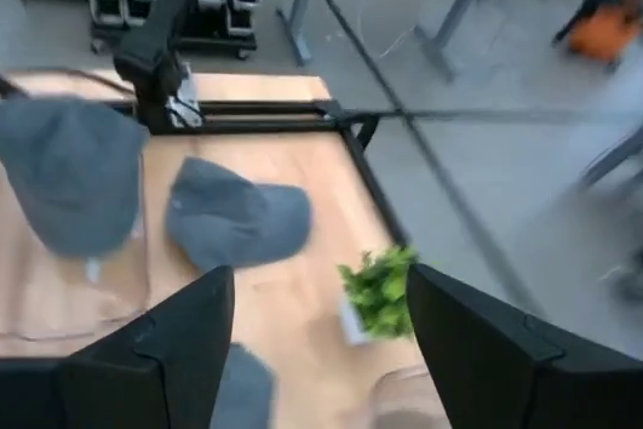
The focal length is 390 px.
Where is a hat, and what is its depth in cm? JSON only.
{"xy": [236, 221], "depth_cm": 55.9}
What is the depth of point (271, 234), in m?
0.58
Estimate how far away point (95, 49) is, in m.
2.13
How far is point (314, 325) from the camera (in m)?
0.55
